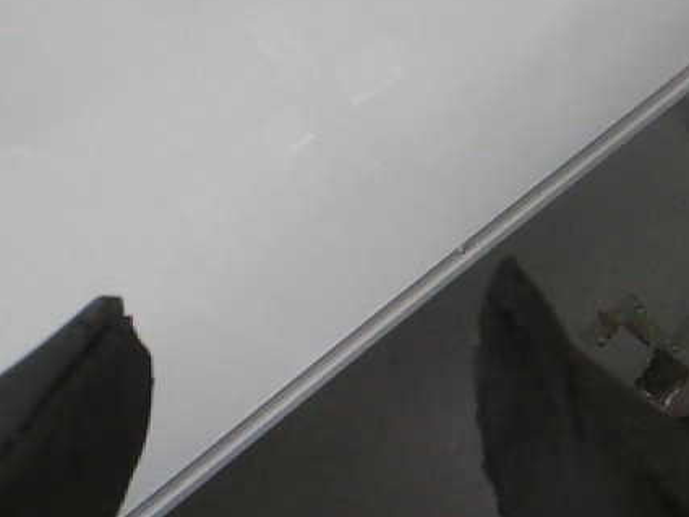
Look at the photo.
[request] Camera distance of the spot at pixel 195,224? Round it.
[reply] 38cm.
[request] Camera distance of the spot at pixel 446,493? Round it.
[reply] 111cm.
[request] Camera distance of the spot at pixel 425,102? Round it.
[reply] 41cm.
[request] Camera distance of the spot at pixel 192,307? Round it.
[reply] 40cm.
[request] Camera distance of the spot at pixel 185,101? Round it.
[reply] 34cm.
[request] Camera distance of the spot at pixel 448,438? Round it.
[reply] 113cm.
